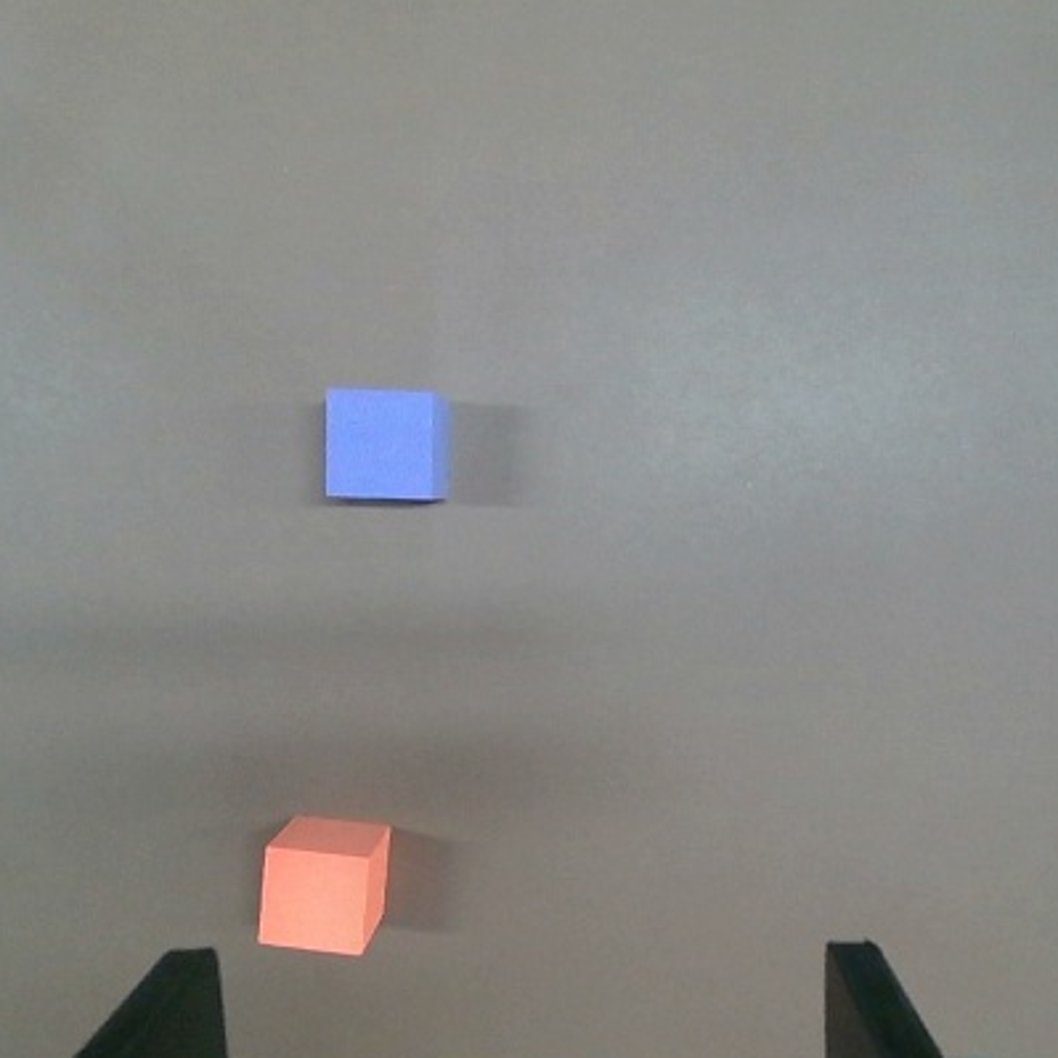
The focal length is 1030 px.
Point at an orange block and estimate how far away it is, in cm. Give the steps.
Pixel: (324, 865)
Endpoints: (317, 951), (330, 819)
Apparent size = sqrt((330 - 317)**2 + (951 - 819)**2) = 133 px
Physical size ~ 7.8 cm
Depth = focal length * physical size / apparent size = 1030 * 7.8 / 133 = 60.4 cm
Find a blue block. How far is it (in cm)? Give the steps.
Pixel: (388, 438)
Endpoints: (327, 445), (449, 445)
Apparent size = 449 - 327 = 122 px
Physical size ~ 6.7 cm
Depth = focal length * physical size / apparent size = 1030 * 6.7 / 122 = 56.6 cm
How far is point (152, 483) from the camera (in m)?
0.63
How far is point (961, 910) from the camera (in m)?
0.65
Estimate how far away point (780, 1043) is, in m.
0.66
